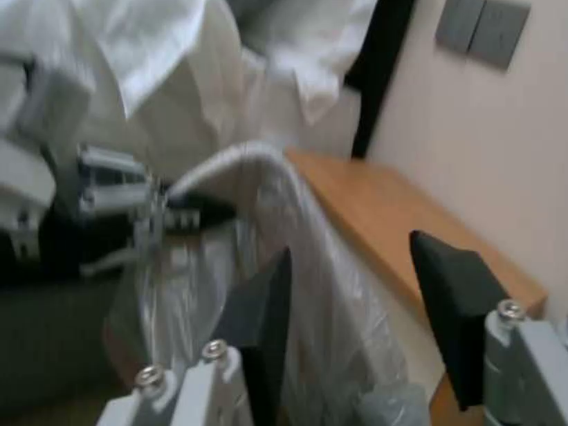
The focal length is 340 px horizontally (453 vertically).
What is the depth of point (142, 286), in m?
0.246
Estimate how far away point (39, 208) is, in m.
0.204
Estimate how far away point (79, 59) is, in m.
0.386
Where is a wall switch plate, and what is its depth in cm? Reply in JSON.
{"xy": [504, 17], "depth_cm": 63.7}
